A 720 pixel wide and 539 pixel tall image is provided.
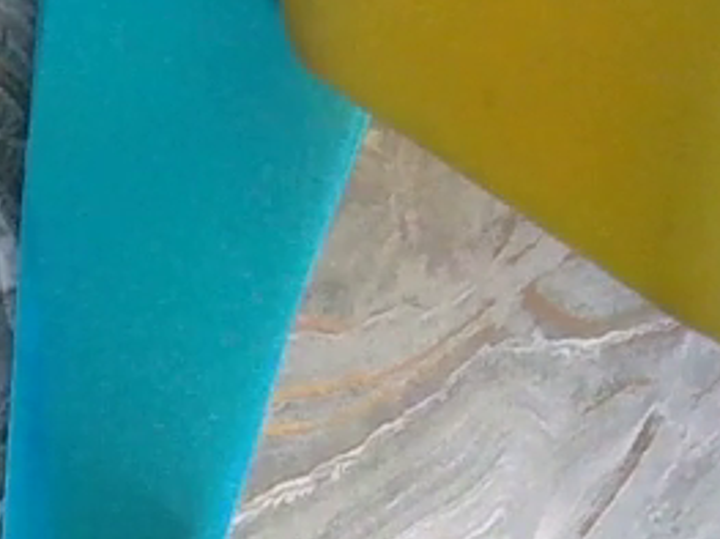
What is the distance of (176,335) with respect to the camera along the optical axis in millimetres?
94

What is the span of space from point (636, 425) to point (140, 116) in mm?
115

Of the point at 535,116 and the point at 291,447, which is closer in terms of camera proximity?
the point at 535,116

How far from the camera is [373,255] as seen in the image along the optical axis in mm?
116

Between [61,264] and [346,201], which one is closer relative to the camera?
[61,264]

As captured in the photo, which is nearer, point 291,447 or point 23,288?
point 23,288

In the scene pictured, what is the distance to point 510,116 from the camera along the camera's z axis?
0.067 meters

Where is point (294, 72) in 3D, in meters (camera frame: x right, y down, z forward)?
(-0.006, -0.017, 0.094)

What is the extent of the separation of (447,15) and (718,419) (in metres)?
0.149

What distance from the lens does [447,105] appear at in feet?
0.229

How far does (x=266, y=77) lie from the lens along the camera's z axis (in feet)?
0.302

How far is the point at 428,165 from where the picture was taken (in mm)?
118

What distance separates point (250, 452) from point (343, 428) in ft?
0.050

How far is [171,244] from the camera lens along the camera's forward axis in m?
0.090

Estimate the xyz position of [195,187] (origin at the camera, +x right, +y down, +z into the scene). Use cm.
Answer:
(-1.4, -0.7, 9.1)

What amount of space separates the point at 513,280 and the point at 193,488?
54mm

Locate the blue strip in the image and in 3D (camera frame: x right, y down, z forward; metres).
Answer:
[165, 184], at (-0.016, -0.007, 0.088)

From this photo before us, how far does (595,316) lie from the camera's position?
0.510 ft
